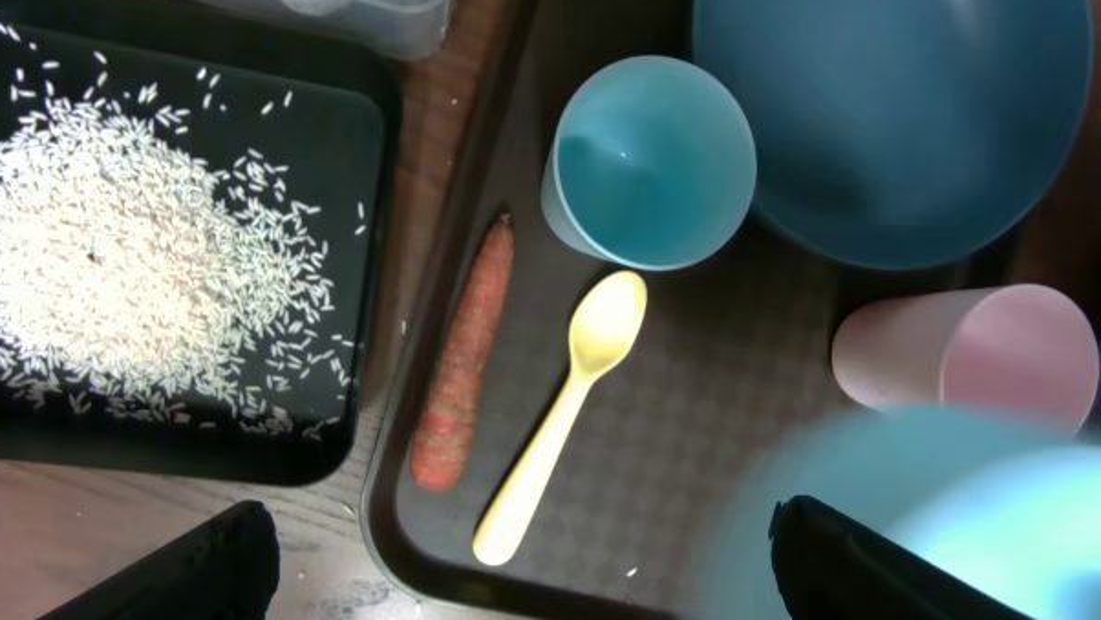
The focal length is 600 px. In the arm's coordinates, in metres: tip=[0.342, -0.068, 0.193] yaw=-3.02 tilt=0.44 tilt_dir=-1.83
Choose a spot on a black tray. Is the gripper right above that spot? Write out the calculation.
Black tray: pixel (160, 37)
Where the gripper would land: (449, 377)
Offset right in the picture ≈ -0.126 m
Offset up in the picture ≈ 0.149 m
Picture right, in the arm's axes = (cos(yaw), sin(yaw)) = (cos(-3.02), sin(-3.02)) = (-0.993, -0.121)
Picture up, in the arm's axes = (-sin(yaw), cos(yaw)) = (0.121, -0.993)
Move = offset right × picture right + offset up × picture up = -0.126 × (-0.993, -0.121) + 0.149 × (0.121, -0.993) = (0.143, -0.133) m
Target = tip + move = (0.342, -0.068) + (0.143, -0.133) = (0.485, -0.201) m
Length of the move = √(0.143² + (-0.133)²) = 0.195 m
Lined up (within 0.02 m)? 0.195 ≥ 0.02, so no
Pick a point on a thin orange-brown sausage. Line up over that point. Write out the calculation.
Thin orange-brown sausage: pixel (445, 436)
Where the gripper would land: (449, 377)
Offset right in the picture ≈ -0.002 m
Offset up in the picture ≈ -0.027 m
Picture right, in the arm's axes = (cos(yaw), sin(yaw)) = (cos(-3.02), sin(-3.02)) = (-0.993, -0.121)
Picture up, in the arm's axes = (-sin(yaw), cos(yaw)) = (0.121, -0.993)
Move = offset right × picture right + offset up × picture up = -0.002 × (-0.993, -0.121) + (-0.027) × (0.121, -0.993) = (-0.001, 0.027) m
Target = tip + move = (0.342, -0.068) + (-0.001, 0.027) = (0.341, -0.041) m
Length of the move = √((-0.001)² + 0.027²) = 0.027 m
Lined up before moving (within 0.02 m)? 0.027 ≥ 0.02, so no
